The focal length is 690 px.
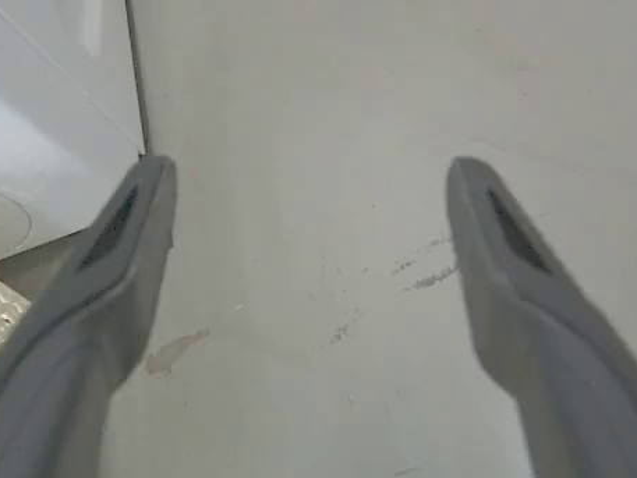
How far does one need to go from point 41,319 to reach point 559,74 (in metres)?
0.423

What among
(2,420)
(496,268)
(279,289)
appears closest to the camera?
(2,420)

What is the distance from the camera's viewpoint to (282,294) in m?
0.436

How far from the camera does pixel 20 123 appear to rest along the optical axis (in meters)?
0.337

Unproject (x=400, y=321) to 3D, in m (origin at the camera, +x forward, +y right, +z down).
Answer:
(0.412, 0.047, 0.046)

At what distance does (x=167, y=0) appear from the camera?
0.561m

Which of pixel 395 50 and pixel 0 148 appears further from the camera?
pixel 395 50

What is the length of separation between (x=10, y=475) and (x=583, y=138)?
0.413 metres

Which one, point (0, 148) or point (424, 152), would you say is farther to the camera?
point (424, 152)

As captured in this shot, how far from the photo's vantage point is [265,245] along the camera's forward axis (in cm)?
45.2

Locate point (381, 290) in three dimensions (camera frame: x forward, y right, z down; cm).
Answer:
(42.1, 3.7, 2.9)

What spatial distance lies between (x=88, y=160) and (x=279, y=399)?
0.583ft

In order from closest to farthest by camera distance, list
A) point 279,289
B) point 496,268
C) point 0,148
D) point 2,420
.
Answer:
point 2,420, point 496,268, point 0,148, point 279,289

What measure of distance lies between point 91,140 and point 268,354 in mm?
166

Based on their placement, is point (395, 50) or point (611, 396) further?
point (395, 50)

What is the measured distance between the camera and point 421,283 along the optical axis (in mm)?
416

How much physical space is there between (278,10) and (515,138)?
0.705ft

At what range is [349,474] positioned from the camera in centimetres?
39.0

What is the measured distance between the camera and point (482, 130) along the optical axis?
17.29 inches

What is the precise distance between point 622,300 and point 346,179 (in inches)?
6.97

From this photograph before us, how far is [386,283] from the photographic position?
42.2 cm

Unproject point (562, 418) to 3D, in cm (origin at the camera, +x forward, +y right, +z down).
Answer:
(7.6, 2.5, 1.8)

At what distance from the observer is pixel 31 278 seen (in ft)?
1.572
